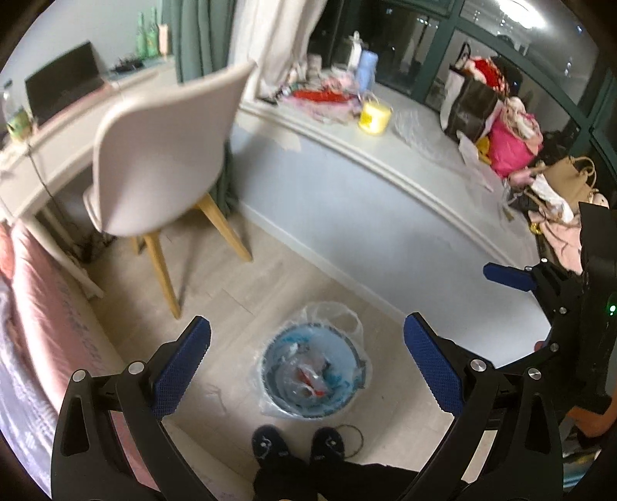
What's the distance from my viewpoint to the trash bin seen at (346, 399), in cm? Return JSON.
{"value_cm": 47.0}
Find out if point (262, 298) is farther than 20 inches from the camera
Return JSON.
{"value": true}
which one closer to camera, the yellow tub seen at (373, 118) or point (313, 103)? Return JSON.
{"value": "yellow tub seen at (373, 118)"}
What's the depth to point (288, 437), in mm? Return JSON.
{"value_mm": 626}
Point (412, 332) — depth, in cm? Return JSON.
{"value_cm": 9.9}
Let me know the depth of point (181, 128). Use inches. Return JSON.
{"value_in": 12.4}
